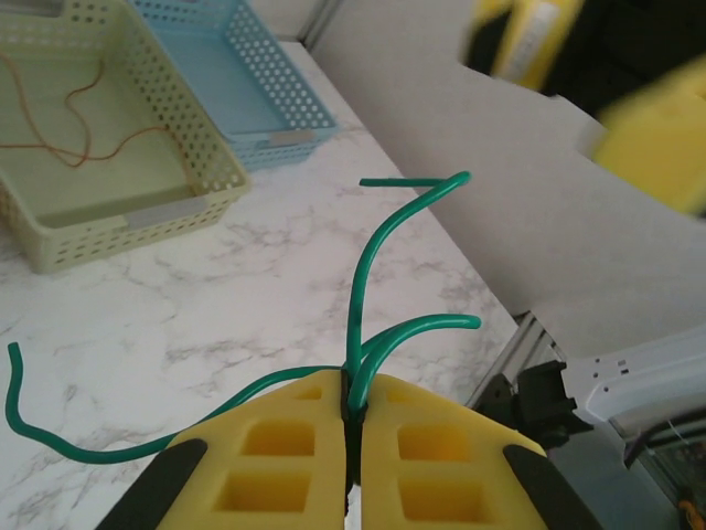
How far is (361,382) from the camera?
7.9 centimetres

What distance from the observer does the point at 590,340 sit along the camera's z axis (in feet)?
2.595

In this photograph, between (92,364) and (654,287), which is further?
(654,287)

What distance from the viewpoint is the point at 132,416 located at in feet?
1.188

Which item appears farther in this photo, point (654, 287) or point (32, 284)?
point (654, 287)

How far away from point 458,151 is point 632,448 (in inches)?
25.14

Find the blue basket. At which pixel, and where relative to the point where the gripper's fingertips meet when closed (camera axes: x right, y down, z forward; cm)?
(276,112), offset (-12.0, -27.1, 58.8)

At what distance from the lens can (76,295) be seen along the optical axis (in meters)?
0.385

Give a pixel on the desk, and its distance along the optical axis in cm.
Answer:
(221,298), 46.8 cm

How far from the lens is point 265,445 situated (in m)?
0.072

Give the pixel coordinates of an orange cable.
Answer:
(77, 160)

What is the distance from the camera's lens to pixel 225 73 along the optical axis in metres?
0.669

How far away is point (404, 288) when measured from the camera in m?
0.655

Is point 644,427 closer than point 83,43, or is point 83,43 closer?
point 83,43

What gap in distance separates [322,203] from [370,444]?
23.47 inches

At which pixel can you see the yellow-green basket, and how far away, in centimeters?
[164, 209], 38.5 centimeters

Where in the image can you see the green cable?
[353,315]

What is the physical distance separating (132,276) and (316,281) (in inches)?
8.59

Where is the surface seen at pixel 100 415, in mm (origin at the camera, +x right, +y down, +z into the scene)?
(-205, 124, 350)

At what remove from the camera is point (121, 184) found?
18.29 inches

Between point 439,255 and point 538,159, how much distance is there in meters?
0.238

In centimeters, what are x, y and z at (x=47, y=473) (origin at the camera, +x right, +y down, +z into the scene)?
(-22.2, 15.3, 31.2)
